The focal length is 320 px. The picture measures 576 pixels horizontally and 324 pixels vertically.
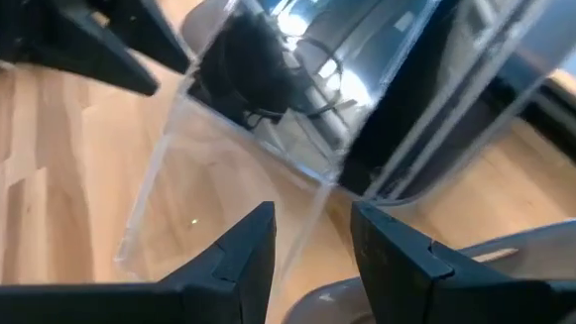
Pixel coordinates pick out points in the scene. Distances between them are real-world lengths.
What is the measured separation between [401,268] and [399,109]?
0.367ft

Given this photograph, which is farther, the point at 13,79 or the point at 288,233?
the point at 13,79

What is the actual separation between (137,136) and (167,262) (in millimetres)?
129

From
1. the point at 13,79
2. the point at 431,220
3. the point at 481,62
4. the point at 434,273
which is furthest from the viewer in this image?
the point at 13,79

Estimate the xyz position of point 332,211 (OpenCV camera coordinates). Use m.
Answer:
(0.030, 0.033, 0.218)

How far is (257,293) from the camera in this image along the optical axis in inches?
2.95

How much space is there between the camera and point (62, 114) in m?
0.346

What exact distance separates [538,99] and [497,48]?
87 millimetres

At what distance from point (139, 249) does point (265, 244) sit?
0.662 ft

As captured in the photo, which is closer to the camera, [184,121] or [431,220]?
[431,220]

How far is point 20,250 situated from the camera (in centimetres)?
27.8

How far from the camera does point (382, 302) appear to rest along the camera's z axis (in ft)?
0.265

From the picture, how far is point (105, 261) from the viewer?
9.84 inches

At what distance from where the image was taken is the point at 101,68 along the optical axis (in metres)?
0.186

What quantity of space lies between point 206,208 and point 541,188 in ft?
0.719

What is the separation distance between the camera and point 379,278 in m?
0.082

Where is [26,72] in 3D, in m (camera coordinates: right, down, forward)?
(-0.337, -0.115, 0.404)

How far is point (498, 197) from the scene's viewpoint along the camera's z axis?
193 millimetres

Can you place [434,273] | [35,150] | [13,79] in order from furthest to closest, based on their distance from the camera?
[13,79] > [35,150] > [434,273]

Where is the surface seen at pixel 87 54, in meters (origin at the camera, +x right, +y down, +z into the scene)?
(-0.114, -0.062, 0.180)

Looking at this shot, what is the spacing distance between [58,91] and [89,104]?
62 mm

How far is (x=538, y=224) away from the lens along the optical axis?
18.1cm
